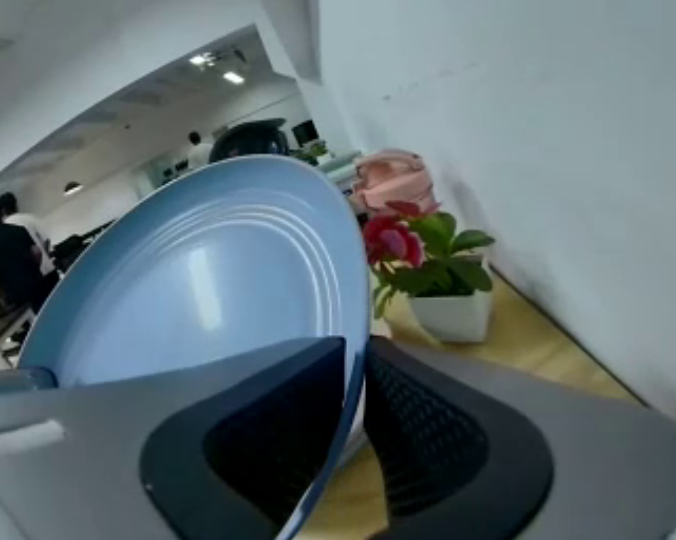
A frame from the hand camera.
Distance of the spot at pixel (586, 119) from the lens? Depth: 122 mm.
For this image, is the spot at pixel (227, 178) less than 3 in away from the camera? No.
